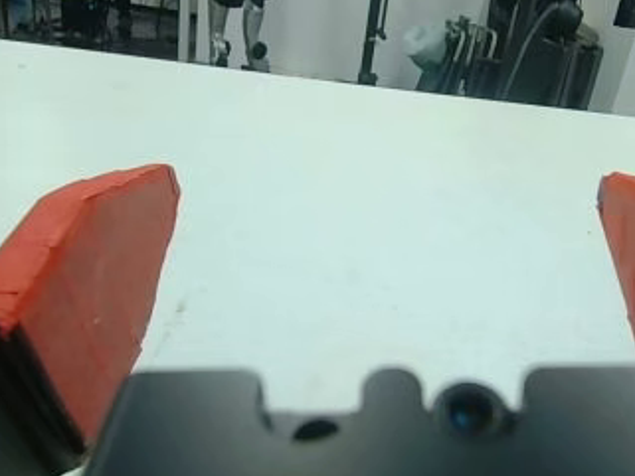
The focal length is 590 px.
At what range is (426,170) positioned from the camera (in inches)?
17.06

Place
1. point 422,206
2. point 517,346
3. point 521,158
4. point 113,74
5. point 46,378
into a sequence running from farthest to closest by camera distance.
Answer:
point 113,74 > point 521,158 > point 422,206 > point 517,346 > point 46,378

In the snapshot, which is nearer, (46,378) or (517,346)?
(46,378)

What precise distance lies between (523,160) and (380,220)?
211 millimetres

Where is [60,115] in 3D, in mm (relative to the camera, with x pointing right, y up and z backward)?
(-188, 91, -467)

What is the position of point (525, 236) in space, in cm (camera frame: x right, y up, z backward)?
(12.2, 0.1, -33.7)

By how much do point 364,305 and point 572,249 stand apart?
149 mm

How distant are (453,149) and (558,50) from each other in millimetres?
1595

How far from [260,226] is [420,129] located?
28.7cm

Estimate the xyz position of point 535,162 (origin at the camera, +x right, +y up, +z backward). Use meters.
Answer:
(0.187, 0.065, -0.493)

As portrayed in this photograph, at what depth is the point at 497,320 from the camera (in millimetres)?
247

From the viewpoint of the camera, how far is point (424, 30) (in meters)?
3.069

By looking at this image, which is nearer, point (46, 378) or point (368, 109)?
point (46, 378)

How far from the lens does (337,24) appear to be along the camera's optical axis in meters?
3.121

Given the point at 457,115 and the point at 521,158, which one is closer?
the point at 521,158

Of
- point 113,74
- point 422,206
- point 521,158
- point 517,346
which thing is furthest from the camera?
point 113,74

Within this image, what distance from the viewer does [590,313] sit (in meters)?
0.259

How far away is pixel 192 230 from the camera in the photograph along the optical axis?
0.305 m

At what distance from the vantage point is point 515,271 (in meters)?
0.293

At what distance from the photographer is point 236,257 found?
0.917 ft

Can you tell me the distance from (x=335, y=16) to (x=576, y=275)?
3041 mm

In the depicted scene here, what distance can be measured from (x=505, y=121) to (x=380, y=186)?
30.4 cm

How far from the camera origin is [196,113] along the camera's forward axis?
0.520 metres
